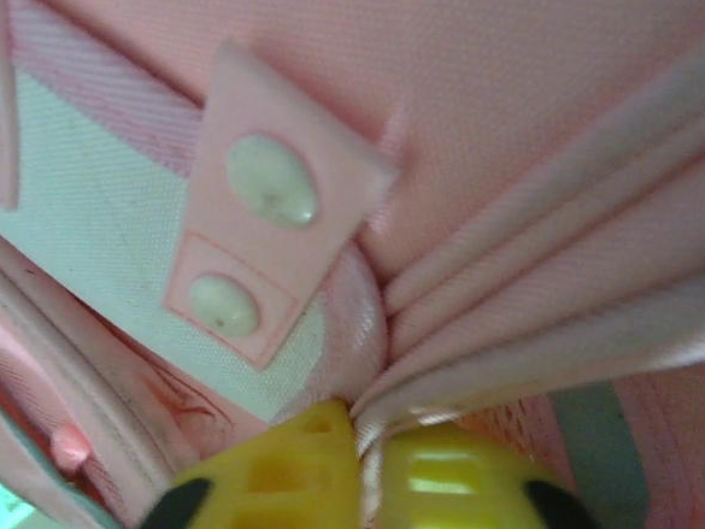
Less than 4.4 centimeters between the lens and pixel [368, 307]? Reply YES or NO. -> NO
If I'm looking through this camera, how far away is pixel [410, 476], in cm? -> About 6.8 centimeters.
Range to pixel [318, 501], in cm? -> Estimated at 6.0 centimeters.
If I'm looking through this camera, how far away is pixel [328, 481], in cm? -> It's about 6.5 centimeters away.
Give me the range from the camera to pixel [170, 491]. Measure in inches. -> Looks like 2.4 inches.
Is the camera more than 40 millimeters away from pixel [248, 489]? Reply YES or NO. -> YES
